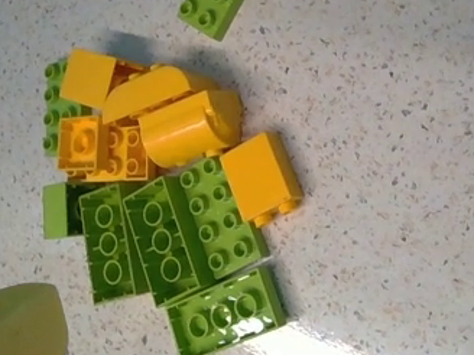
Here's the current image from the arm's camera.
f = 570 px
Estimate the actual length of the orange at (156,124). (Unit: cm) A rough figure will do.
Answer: Along its longest axis, the orange at (156,124) measures 6 cm.
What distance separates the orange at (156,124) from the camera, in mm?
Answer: Relative to the camera, the orange at (156,124) sits at a depth of 303 mm.
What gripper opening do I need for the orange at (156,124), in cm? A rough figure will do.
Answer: A grasp on the orange at (156,124) requires a jaw opening of about 3 cm.
